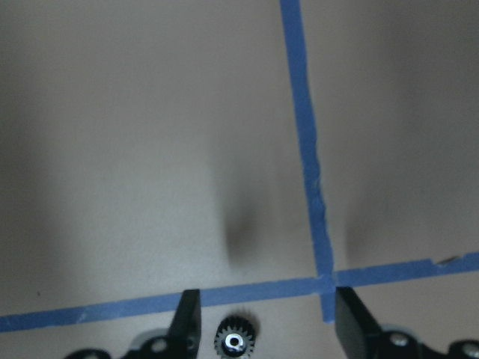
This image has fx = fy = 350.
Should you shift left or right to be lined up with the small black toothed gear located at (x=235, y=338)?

left

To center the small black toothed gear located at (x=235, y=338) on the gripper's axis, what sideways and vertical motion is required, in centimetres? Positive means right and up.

[-2, -3]

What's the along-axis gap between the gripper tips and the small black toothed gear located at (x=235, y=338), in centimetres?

3

